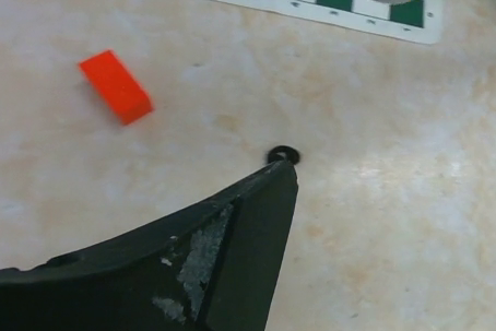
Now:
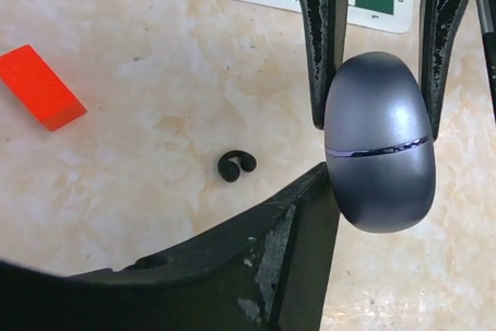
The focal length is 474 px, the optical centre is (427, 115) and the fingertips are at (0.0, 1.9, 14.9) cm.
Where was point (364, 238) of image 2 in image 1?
[400, 229]
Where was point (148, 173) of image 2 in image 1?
[205, 163]
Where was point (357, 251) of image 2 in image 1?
[393, 241]
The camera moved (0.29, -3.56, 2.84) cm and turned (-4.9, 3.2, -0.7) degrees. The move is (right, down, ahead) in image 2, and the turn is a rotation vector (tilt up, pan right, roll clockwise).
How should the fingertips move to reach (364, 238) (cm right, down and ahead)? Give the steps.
In image 1: (400, 229)
Lens distortion: small
With the camera's turn undone = (400, 229) rotated by (4.9, -3.2, 0.7) degrees = (373, 187)
Disparity in y = 187 − 238 = -51 px
Pixels from centre = 187 − 115 = 72 px
Depth = (focal length × move down − pixels from centre × move ahead) ÷ disparity = (474 × (-3.56) − 72 × 2.84) ÷ (-51) = (-1687.44 − 204.48) ÷ (-51) = -1891.92 ÷ (-51) = 37.1 cm
Right of the camera = (x − centre x) × depth ÷ focal length = (364 − 427) × 37.1 ÷ 474 = -4.9 cm
Down from the camera = (y − centre y) × depth ÷ focal length = (238 − 115) × 37.1 ÷ 474 = 9.6 cm
Offset = (right, down, depth) − fingertips = (-4.9, 9.6, 37.1) − (0.0, 1.9, 14.9) = (-4.9, 7.7, 22.2) cm
Would the fingertips close on that exact spot? no
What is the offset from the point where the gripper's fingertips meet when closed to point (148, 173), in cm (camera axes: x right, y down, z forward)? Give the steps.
In image 1: (205, 163)
Lens distortion: small
With the camera's turn undone = (205, 163) rotated by (4.9, -3.2, 0.7) degrees = (173, 120)
Disparity in y = 120 − 173 = -53 px
Pixels from centre = 120 − 115 = 5 px
Depth = (focal length × move down − pixels from centre × move ahead) ÷ disparity = (474 × (-3.56) − 5 × 2.84) ÷ (-53) = (-1687.44 − 14.2) ÷ (-53) = -1701.64 ÷ (-53) = 32.1 cm
Right of the camera ≈ -19.1 cm
Down from the camera ≈ 3.9 cm
Offset = (right, down, depth) − fingertips = (-19.1, 3.9, 32.1) − (0.0, 1.9, 14.9) = (-19.1, 2.0, 17.2) cm
Would the fingertips close on that exact spot? no
